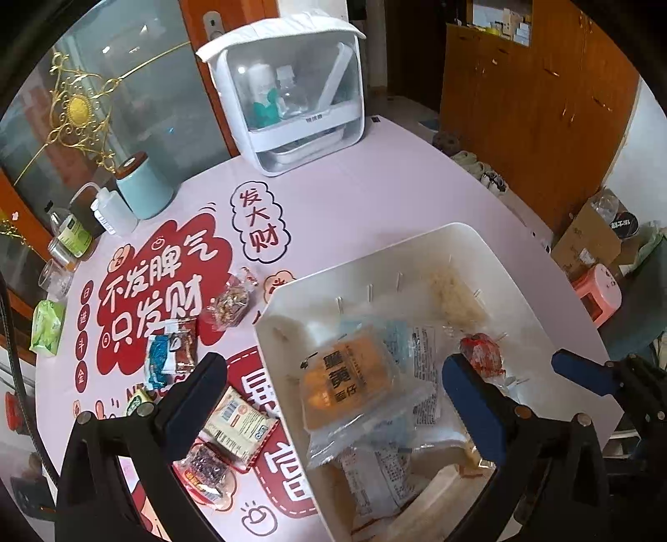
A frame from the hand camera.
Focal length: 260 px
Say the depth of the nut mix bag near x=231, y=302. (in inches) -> 11.8 in
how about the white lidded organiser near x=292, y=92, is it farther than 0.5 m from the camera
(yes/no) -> No
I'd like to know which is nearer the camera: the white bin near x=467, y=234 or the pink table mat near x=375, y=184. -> The white bin
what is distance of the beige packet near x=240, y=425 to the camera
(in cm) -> 23.5 cm
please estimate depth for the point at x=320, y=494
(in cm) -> 14.6 cm
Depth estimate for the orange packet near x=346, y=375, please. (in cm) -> 19.9 cm
